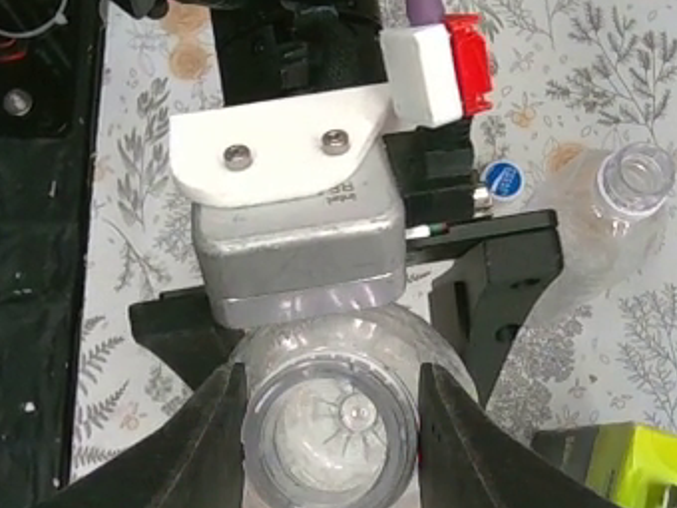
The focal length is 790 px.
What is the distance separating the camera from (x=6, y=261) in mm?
534

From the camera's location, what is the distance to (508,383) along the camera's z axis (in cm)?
51.3

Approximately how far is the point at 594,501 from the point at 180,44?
1.764 feet

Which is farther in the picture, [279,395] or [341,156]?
[341,156]

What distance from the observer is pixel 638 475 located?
322mm

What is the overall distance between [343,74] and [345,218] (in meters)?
0.095

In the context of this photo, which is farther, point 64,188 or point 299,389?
point 64,188

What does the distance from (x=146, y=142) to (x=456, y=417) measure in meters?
0.478

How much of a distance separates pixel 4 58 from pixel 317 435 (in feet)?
1.686

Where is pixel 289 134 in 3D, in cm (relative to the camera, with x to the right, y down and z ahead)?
(-1.0, -2.5, 16.3)

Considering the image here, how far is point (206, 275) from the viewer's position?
153 mm

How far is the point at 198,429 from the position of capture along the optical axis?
10.6cm

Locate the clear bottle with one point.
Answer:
(333, 435)

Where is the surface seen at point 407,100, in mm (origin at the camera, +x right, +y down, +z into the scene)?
(13, -30, 155)

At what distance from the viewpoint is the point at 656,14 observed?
0.578m

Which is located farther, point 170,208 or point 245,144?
point 170,208

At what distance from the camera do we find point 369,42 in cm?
23.6

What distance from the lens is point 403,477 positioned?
0.131 metres
